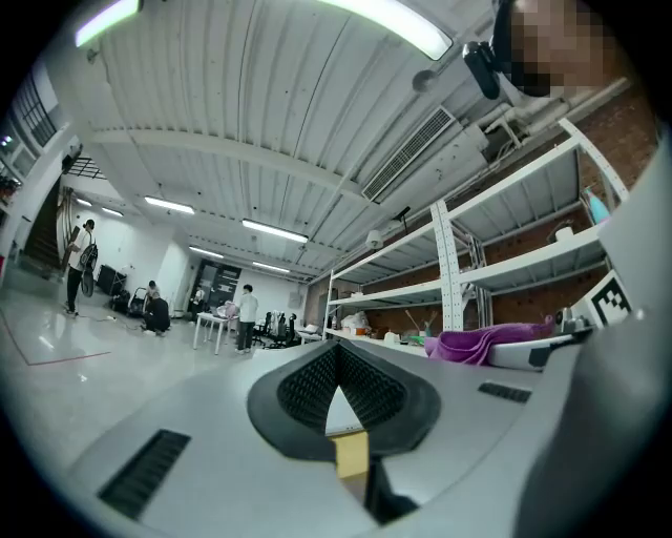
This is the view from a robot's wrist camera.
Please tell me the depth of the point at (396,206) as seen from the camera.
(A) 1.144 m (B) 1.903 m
(B) 1.903 m

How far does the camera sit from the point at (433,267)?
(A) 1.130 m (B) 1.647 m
(B) 1.647 m

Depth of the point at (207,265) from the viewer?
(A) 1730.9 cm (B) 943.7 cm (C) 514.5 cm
(C) 514.5 cm

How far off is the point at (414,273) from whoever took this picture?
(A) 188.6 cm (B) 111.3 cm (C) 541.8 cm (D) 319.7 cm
(A) 188.6 cm

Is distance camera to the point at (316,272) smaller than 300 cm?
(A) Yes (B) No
(B) No

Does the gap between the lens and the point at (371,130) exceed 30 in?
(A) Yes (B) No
(A) Yes

